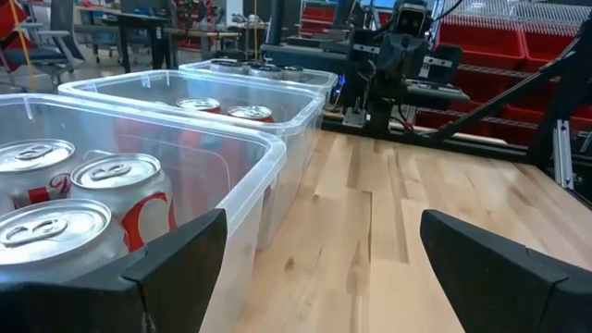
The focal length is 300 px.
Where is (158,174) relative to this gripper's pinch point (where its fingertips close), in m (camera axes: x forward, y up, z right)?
(0.102, 0.015, -0.109)

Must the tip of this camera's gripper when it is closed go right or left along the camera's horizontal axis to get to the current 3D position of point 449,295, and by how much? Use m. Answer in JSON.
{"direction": "right", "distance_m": 0.036}

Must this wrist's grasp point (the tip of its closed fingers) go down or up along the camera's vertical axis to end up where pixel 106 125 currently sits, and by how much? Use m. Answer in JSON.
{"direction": "up", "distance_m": 0.060}

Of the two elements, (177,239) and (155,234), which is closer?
(177,239)

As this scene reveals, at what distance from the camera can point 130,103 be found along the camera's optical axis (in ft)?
0.906

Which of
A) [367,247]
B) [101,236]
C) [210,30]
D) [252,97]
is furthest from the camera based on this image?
[210,30]

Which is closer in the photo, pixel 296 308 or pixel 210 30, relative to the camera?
pixel 296 308

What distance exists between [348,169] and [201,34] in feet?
17.937

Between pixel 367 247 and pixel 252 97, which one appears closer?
pixel 367 247

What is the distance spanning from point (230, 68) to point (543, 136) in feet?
2.218

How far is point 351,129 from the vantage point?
74.1 cm

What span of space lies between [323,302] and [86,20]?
5723 millimetres

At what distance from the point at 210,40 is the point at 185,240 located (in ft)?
19.816

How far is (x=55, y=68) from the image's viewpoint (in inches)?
137.80

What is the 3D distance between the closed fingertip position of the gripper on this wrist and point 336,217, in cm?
29.8

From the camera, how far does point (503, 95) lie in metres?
0.644

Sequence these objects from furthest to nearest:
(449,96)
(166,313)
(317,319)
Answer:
(449,96) > (317,319) > (166,313)

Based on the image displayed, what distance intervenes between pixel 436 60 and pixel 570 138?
1.200ft

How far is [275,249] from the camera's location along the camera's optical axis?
0.334m

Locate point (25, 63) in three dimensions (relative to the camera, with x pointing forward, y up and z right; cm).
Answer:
(335.8, 119.9, -309.1)

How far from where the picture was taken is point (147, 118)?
0.266 meters

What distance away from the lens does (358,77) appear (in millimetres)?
1126

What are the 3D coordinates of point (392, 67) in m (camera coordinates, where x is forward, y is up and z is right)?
(0.505, 0.171, 0.159)

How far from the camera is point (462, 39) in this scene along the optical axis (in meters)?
2.326

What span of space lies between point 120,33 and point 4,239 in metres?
5.451

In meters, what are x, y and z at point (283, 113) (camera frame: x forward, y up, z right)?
(0.428, 0.080, -0.022)

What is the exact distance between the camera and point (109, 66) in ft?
15.373
